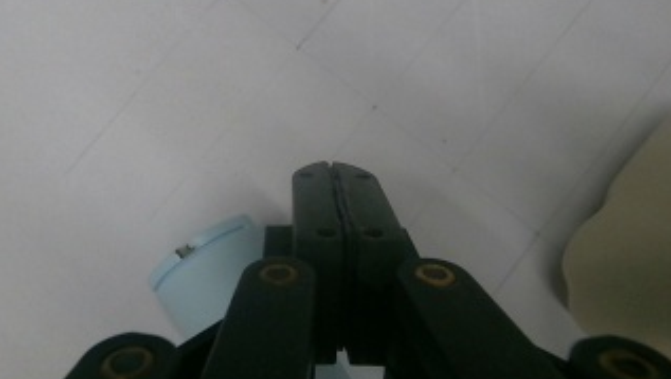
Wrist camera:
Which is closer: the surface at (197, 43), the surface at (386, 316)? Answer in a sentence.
Comparing the surface at (197, 43) and the surface at (386, 316), the smaller distance from the camera belongs to the surface at (386, 316).
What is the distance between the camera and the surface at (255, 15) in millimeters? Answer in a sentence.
Judging by eye, the surface at (255, 15) is 143 millimetres from the camera.
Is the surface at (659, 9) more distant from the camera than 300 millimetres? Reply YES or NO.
NO.
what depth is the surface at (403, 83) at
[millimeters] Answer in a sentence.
Measured from the camera, the surface at (403, 83) is 143 millimetres away.
